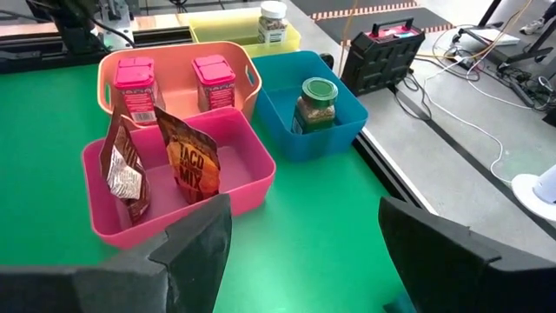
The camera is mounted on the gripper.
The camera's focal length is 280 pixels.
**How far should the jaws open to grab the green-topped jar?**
2 inches

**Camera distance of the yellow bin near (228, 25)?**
23 inches

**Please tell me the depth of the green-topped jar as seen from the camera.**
14 inches

